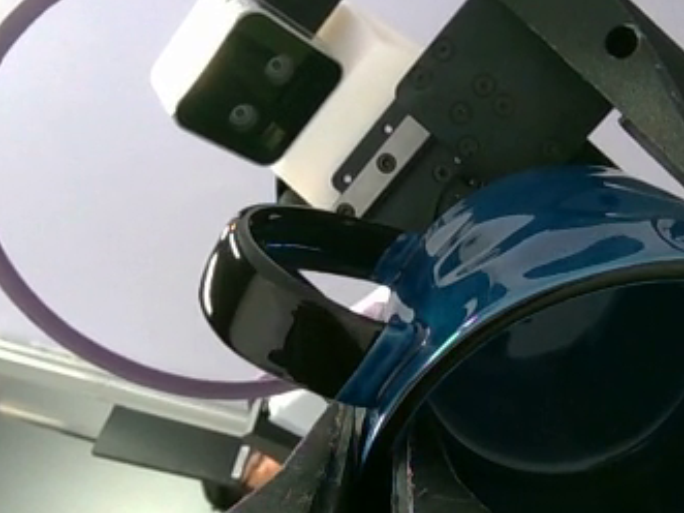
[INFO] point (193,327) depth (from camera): 37.7 in
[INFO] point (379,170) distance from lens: 9.8 in
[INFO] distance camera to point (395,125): 9.6 in
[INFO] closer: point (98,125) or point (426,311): Point (426,311)
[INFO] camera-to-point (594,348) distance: 7.4 in
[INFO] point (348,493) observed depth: 4.3 in
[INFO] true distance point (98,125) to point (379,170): 26.5 in
